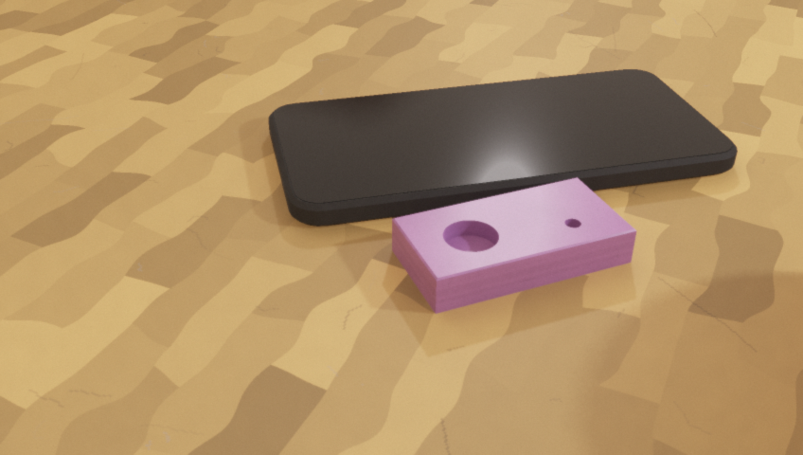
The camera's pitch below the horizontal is 34 deg.
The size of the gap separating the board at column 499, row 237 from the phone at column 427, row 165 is 0.007 meters.
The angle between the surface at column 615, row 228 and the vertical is 88 deg.
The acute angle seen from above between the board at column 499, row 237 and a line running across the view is 22 deg.
